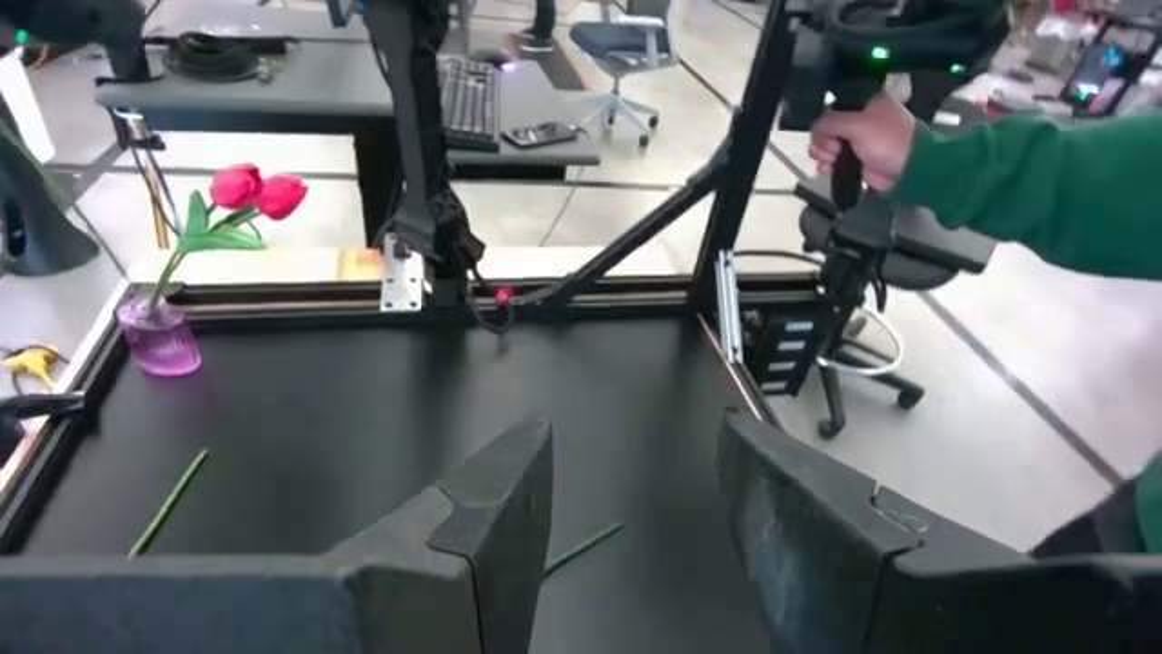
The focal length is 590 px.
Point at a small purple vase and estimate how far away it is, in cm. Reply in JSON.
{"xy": [158, 335], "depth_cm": 61.4}
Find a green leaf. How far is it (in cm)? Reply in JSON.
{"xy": [200, 215], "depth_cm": 50.7}
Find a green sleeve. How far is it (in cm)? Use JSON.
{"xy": [1046, 184], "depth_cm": 45.0}
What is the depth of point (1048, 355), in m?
2.40
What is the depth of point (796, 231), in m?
2.93
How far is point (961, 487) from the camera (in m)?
1.78
